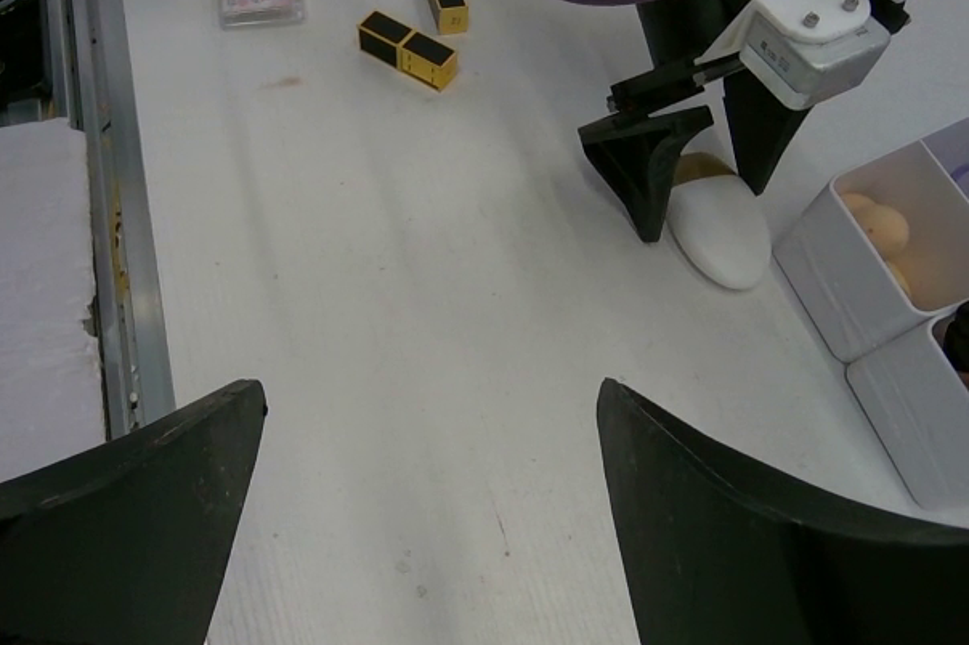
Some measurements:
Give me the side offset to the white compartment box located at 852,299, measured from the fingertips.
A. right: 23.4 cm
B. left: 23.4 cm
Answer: A. right: 23.4 cm
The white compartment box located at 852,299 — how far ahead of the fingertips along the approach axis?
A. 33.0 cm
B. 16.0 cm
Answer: B. 16.0 cm
